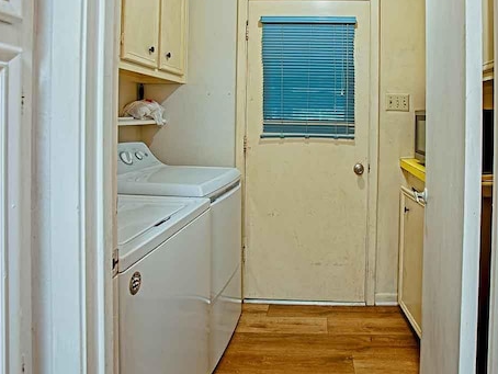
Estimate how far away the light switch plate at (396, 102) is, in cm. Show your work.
Endpoints: (385, 102), (409, 102)
Actual size ≈ 15.6 cm
Size in pixels = 409 − 385 = 24 px
Focal length ≈ 400 px
Distance = focal length × actual size / size in pixels = 400 × 15.6 / 24 = 260.0 cm
